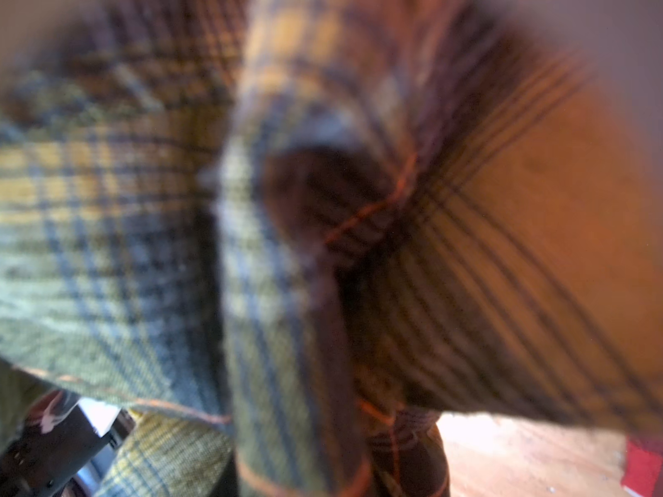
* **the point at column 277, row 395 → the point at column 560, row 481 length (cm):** 22.5
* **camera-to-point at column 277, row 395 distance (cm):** 4.9
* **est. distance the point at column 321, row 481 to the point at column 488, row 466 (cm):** 21.2
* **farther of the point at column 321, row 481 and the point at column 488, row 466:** point at column 488, row 466
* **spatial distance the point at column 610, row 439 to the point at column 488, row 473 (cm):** 7.2
